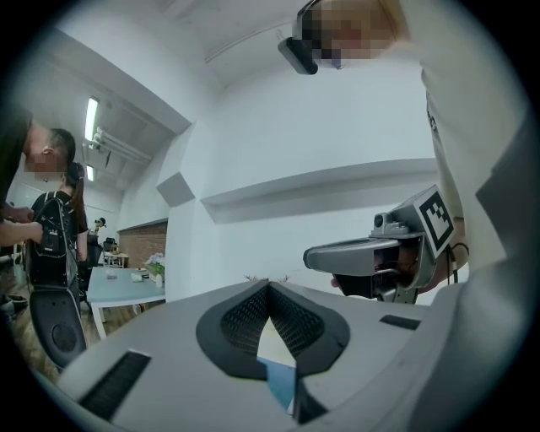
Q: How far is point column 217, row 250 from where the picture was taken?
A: 84.3 centimeters.
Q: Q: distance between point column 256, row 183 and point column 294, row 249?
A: 39.1 centimeters.
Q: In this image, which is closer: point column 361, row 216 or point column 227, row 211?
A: Point column 361, row 216.
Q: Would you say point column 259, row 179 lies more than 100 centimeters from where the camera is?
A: No.
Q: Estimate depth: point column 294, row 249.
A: 64.5 centimeters.
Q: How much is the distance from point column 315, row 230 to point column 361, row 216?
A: 23.9 centimeters.
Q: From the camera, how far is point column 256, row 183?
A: 62.8 centimeters.
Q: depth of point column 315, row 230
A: 62.1 centimeters.
